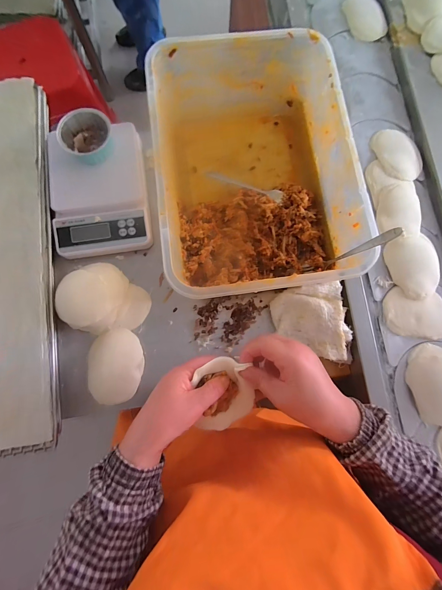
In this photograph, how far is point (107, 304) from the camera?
0.399m

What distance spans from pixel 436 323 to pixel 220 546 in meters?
0.425

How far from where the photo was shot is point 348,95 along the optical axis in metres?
0.483

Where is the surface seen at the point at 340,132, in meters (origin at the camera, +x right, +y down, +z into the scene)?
(0.168, -0.229, 0.374)

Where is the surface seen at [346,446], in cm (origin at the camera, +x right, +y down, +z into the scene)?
(12.6, 15.1, 26.4)

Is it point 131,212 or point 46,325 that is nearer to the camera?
point 46,325

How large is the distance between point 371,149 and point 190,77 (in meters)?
0.333

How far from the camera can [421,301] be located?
409 millimetres

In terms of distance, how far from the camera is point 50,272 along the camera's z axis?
42.2 cm

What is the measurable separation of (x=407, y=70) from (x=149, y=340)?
67.0cm

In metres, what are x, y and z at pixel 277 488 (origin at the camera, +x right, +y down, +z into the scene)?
(0.051, 0.175, 0.240)

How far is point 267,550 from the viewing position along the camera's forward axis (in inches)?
7.41

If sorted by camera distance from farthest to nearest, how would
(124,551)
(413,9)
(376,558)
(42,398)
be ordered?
1. (413,9)
2. (42,398)
3. (124,551)
4. (376,558)

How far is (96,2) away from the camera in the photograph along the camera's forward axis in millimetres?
1396

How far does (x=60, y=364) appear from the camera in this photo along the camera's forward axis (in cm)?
42.6

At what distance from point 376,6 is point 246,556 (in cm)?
87.2

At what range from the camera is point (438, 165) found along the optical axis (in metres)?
0.456

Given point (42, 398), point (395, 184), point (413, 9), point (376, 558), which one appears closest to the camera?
point (376, 558)

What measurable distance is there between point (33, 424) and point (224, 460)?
26.8 centimetres

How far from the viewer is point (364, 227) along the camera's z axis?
1.138ft

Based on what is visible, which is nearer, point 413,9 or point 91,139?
point 91,139

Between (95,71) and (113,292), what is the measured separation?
1463 mm

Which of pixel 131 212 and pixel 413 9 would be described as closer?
pixel 131 212
